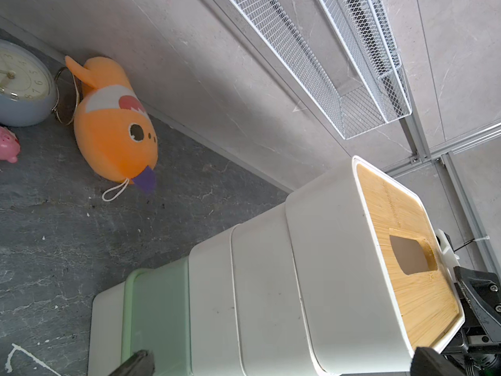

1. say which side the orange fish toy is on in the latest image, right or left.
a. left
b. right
a
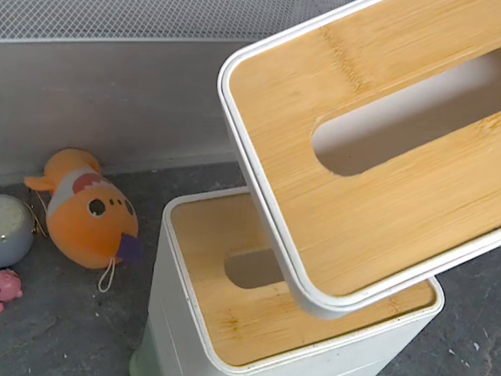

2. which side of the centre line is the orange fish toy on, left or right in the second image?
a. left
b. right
a
